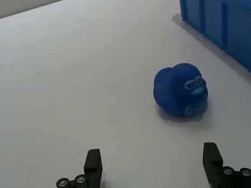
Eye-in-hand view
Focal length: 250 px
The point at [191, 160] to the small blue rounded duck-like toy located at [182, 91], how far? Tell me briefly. Close to 52 mm.
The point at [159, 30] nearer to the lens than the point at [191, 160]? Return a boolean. False
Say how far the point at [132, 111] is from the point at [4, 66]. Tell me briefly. Roughly 208 mm in a straight line.
